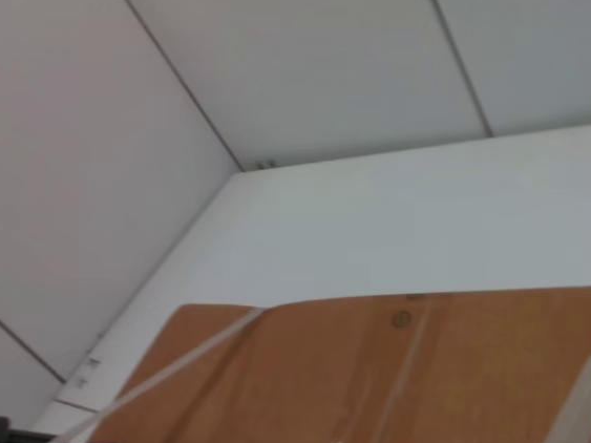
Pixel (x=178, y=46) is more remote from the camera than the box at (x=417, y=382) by 42 centimetres.
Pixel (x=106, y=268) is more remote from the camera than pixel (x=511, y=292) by 37 centimetres.
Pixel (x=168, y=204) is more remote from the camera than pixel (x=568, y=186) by 37 centimetres.
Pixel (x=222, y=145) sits 106 centimetres from the camera.
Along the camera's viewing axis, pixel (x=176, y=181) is 100 centimetres out.
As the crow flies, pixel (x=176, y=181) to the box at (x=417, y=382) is 59 centimetres.
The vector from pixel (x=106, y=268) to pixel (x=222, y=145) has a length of 29 centimetres.
